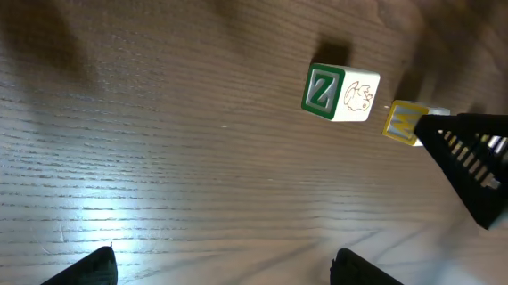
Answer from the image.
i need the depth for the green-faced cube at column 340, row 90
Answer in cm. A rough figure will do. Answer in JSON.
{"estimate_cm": 16}
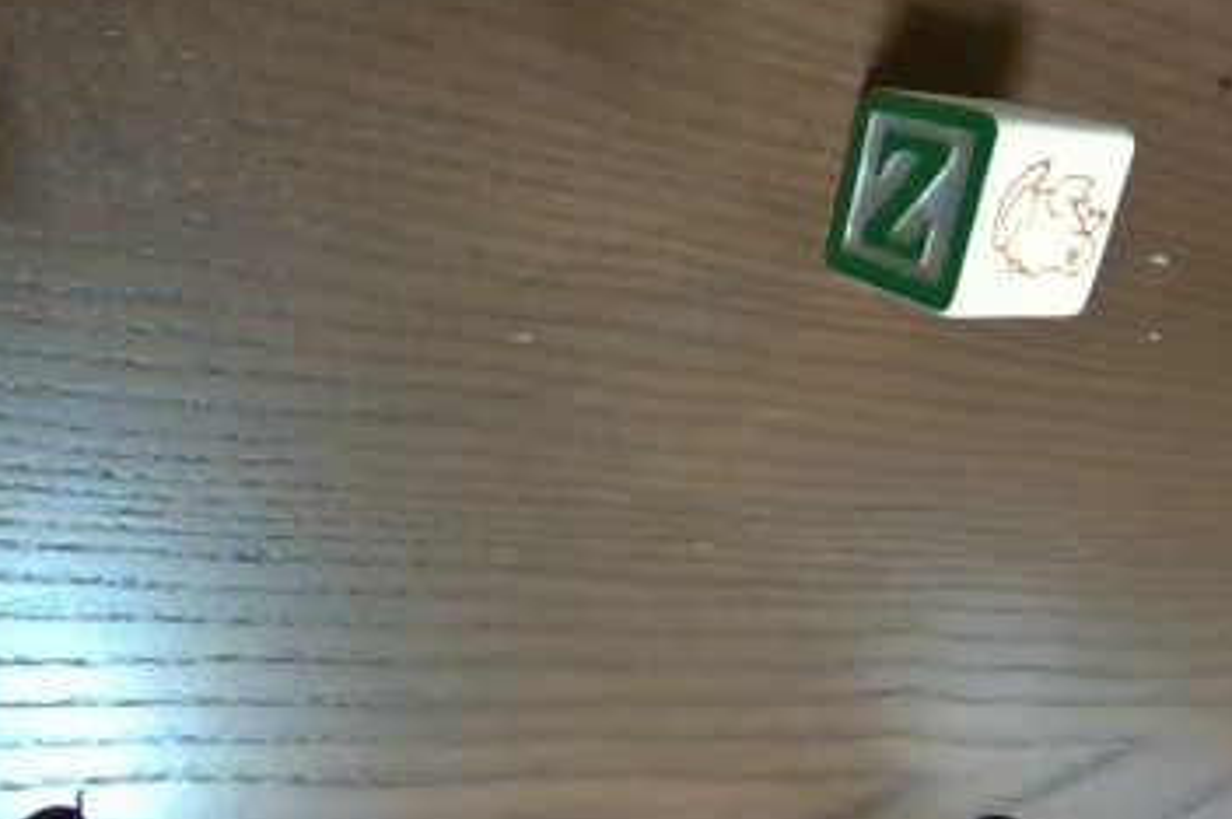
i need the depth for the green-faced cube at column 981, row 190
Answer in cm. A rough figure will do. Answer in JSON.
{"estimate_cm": 16}
